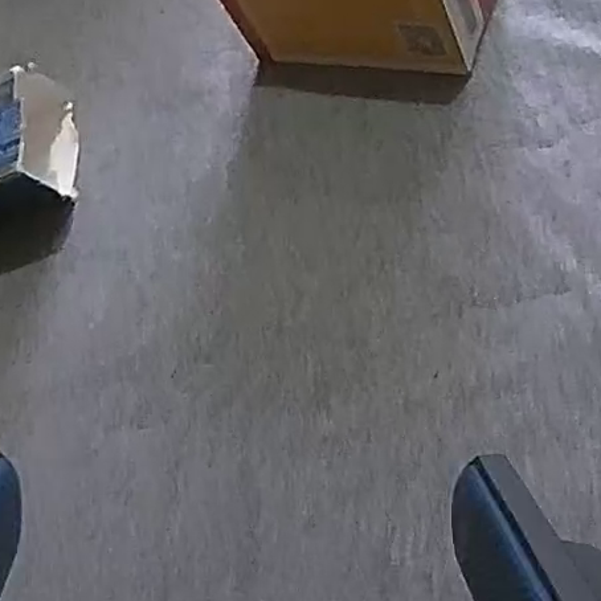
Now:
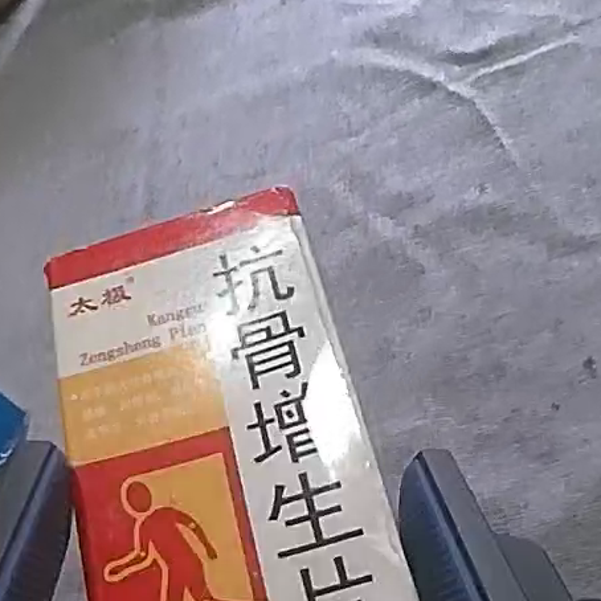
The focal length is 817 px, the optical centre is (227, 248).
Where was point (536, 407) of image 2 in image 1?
out of view
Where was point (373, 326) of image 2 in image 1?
out of view
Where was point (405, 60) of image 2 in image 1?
out of view
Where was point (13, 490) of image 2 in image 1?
on the gripper
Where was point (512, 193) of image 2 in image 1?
out of view
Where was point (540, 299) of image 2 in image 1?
out of view
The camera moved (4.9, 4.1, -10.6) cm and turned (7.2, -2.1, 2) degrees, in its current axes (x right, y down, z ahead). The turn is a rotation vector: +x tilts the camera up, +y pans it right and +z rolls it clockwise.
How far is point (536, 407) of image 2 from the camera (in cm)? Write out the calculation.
Same point in image 1: out of view, so can't triangulate
Depth ≈ 22.1 cm
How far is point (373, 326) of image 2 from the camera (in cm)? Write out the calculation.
Same point in image 1: out of view, so can't triangulate
Depth ≈ 26.8 cm
